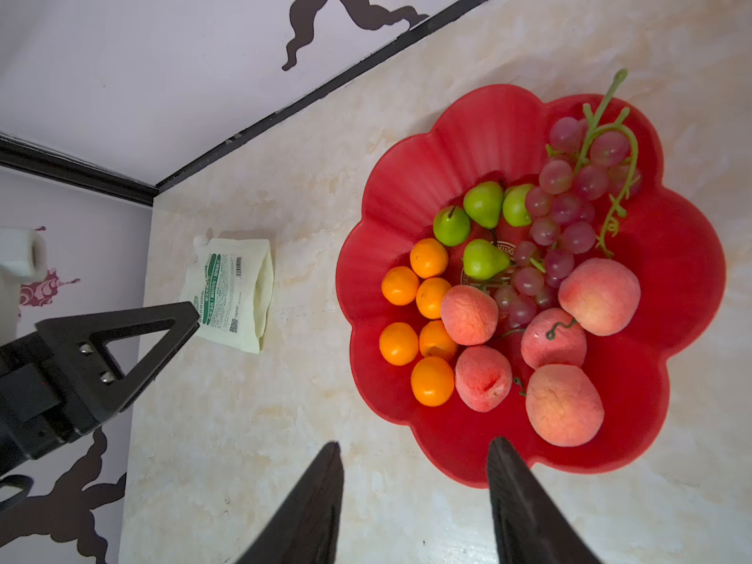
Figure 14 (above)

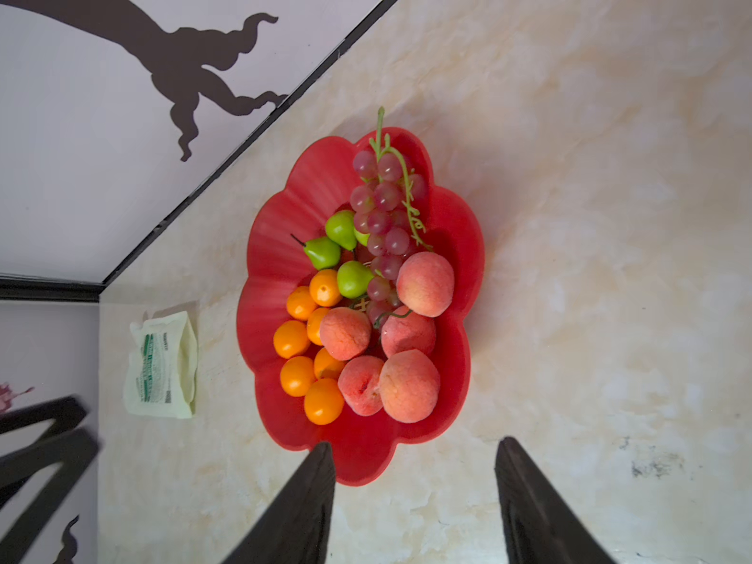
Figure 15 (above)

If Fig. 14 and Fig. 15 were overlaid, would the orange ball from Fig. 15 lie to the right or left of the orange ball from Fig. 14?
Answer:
left
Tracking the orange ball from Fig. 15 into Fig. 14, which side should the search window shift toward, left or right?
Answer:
right
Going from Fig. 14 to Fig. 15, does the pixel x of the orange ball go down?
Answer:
yes
